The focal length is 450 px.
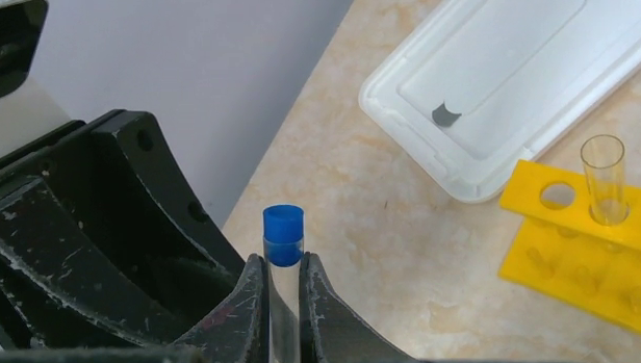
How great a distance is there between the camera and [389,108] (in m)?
0.531

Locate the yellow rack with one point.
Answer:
(632, 221)

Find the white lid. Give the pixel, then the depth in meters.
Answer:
[537,54], 0.464 meters

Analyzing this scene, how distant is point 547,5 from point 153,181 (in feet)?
1.546

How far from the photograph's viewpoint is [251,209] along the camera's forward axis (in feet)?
1.964

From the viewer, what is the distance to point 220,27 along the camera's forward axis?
0.573 meters

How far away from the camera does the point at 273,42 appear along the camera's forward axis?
0.637m

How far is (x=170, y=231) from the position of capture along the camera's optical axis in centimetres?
15.9

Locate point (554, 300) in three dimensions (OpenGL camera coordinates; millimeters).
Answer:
(192, -98, -372)

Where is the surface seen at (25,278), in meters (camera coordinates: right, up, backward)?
(-0.080, -0.026, -0.117)

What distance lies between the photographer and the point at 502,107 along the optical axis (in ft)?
1.510

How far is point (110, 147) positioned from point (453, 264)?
1.154 feet

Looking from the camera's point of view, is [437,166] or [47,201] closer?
[47,201]

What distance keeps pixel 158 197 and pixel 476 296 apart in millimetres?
332

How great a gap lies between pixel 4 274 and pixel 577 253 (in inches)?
15.06

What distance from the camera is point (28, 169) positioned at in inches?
5.22

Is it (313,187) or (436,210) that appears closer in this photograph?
(436,210)

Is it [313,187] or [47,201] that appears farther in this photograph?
[313,187]

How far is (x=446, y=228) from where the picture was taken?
445 mm
